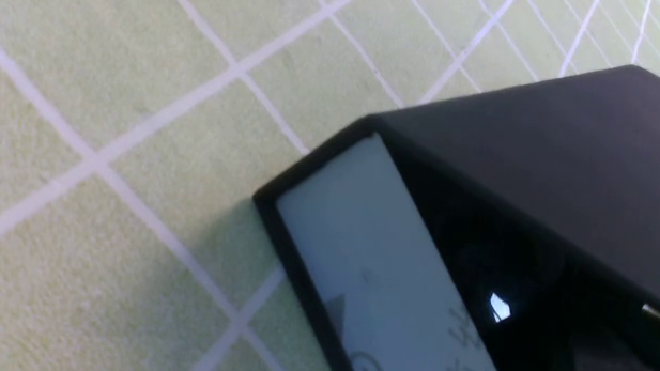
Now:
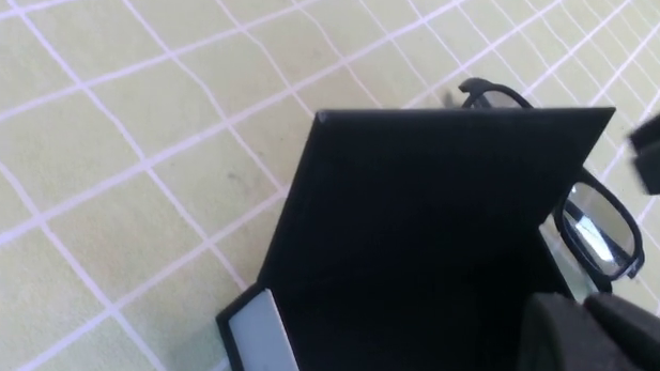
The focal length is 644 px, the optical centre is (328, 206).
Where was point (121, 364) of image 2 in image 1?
[124, 260]
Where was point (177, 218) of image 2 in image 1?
[184, 22]
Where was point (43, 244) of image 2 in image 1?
out of view
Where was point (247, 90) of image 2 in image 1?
out of view
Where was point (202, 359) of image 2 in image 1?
[257, 255]
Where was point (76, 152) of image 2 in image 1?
out of view
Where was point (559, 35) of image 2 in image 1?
out of view
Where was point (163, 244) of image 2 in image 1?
[168, 59]
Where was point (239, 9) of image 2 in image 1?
out of view
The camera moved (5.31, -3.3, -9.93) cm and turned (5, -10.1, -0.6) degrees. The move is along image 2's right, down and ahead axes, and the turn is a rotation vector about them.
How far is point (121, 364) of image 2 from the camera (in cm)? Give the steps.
Same point in image 1: (124, 260)
Lens distortion: small
Corrected for the turn = (124, 260) rotated by (-5, 10.1, 0.6) degrees = (241, 313)
Shift in x = 241 - 121 = 120 px
Pixels from centre = 241 - 328 = -87 px
Depth = (focal length * move right - pixels from centre * move ahead) / shift = (644 * 5.31 - (-87) * (-9.93)) / 120 = (3419.64 - 863.91) / 120 = 2555.73 / 120 = 21.3 cm
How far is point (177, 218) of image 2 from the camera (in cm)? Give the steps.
Same point in image 1: (184, 22)
Lens distortion: small
Corrected for the turn = (184, 22) rotated by (-5, 10.1, 0.6) degrees = (303, 84)
Shift in y = 84 - 218 = -134 px
Pixels from centre = 84 - 206 = -122 px
Depth = (focal length * move down - pixels from centre * move ahead) / shift = (644 * (-3.3) - (-122) * (-9.93)) / (-134) = (-2125.2 - 1211.46) / (-134) = -3336.66 / (-134) = 24.9 cm
